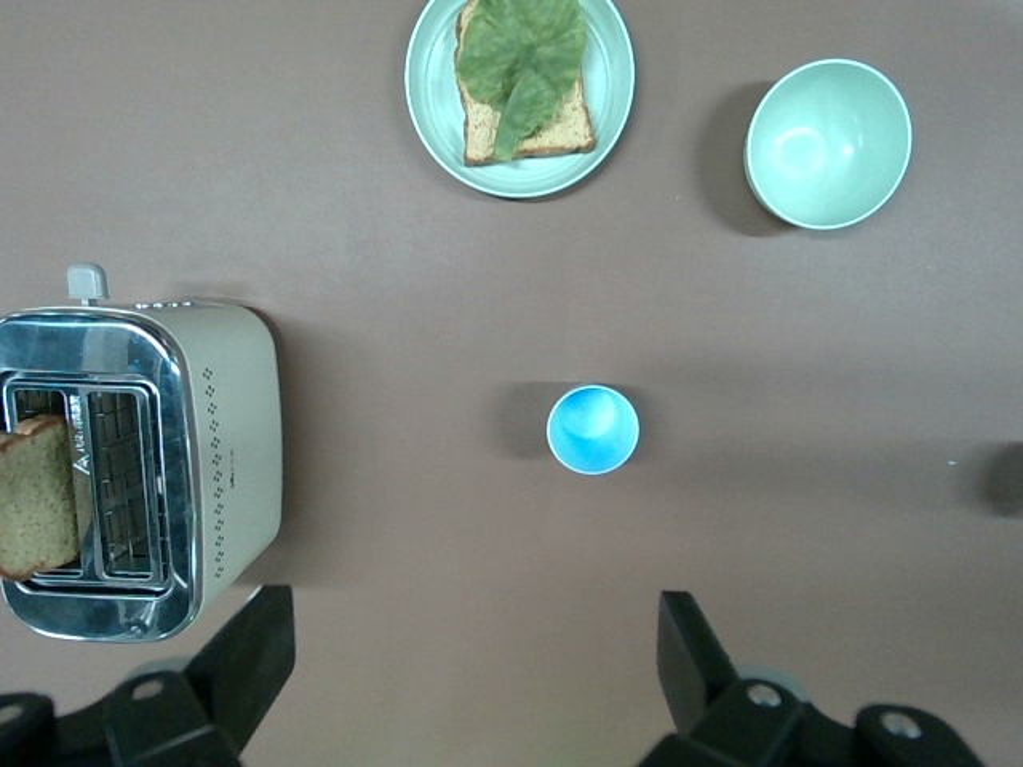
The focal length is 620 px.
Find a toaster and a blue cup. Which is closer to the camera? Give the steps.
Toaster: pixel (165, 387), depth ≈ 42.8 cm
Blue cup: pixel (592, 424), depth ≈ 59.8 cm
Compare the depths: 42.8 < 59.8
Answer: toaster
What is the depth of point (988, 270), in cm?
57.5
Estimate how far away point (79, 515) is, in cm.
44.9
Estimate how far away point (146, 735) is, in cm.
9.1
